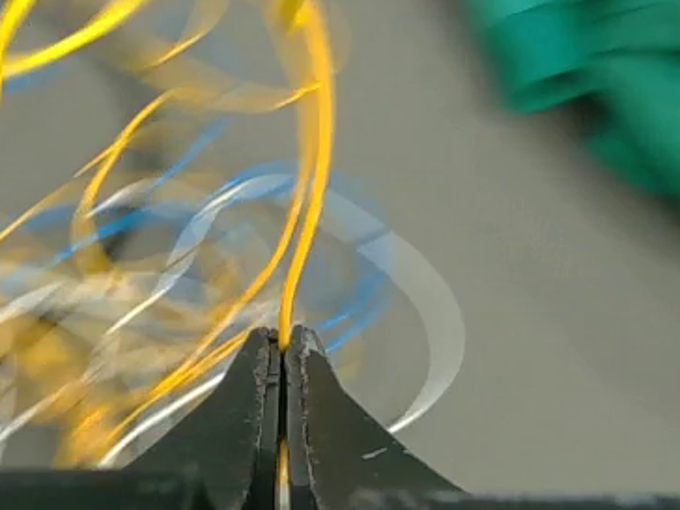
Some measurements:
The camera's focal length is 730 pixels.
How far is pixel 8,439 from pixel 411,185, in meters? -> That's roughly 0.212 meters.
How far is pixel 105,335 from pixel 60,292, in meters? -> That's roughly 0.024 meters.
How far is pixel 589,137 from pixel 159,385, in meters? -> That's roughly 0.270 meters.
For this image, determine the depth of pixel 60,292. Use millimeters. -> Close to 275 millimeters.
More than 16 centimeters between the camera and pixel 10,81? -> Yep
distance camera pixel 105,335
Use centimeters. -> The depth is 27.4 centimeters.
